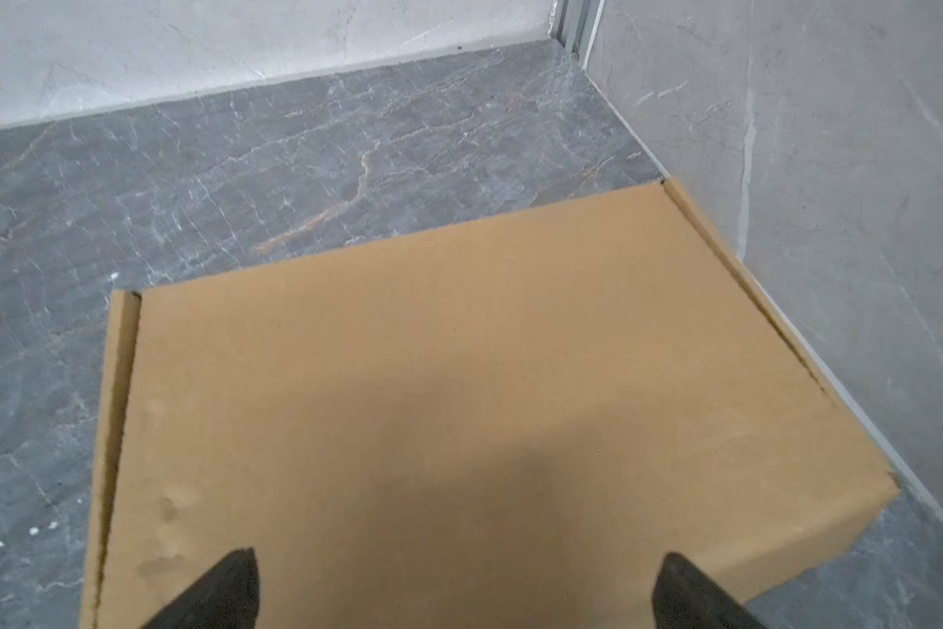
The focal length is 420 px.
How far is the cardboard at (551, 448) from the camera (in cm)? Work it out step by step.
Real size ≈ 27.5 cm
Endpoints: (90, 545), (832, 390)
Apparent size = √((832 − 90)² + (545 − 390)²) = 758 px
Distance from the camera = focal length × real size ÷ apparent size = 420 × 27.5 ÷ 758 = 15.2 cm
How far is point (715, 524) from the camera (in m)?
0.140
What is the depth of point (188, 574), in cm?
13.0
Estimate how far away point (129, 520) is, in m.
0.138
